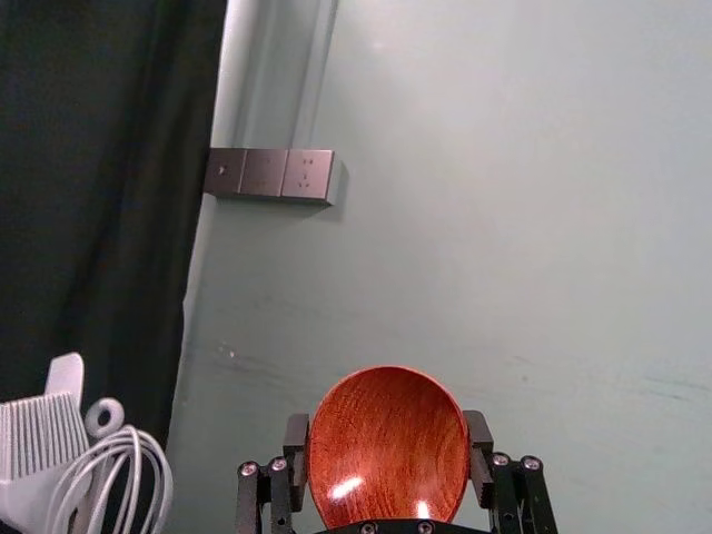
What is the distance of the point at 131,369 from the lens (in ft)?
2.536

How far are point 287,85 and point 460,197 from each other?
40.1 centimetres

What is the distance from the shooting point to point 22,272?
65.9 centimetres

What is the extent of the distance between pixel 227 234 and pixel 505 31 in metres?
0.592

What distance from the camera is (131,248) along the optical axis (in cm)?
76.5

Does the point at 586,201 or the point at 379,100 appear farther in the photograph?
the point at 379,100

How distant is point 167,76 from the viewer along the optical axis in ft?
2.564

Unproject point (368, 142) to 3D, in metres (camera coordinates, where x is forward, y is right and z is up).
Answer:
(0.751, 0.023, 0.214)

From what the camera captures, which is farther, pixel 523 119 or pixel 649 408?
pixel 523 119

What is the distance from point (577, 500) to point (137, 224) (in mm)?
806

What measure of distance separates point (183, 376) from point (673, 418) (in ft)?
2.566

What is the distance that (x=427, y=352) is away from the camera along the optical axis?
0.672 meters

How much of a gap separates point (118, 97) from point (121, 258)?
0.272 meters

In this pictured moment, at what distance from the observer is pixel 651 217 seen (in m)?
0.588

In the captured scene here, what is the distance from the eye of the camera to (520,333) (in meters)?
0.628

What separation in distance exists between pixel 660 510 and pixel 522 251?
367mm

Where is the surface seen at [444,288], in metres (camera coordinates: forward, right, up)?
(0.675, 0.137, -0.032)

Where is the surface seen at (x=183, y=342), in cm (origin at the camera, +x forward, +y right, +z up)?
(83.1, -32.7, -14.1)

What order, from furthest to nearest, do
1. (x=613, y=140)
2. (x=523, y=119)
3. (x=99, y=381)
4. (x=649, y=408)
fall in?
(x=99, y=381) > (x=523, y=119) > (x=613, y=140) > (x=649, y=408)

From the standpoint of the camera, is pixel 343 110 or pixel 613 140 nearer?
pixel 613 140

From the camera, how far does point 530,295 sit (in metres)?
0.630

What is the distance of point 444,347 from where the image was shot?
66.4 centimetres

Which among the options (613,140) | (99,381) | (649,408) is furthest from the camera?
(99,381)
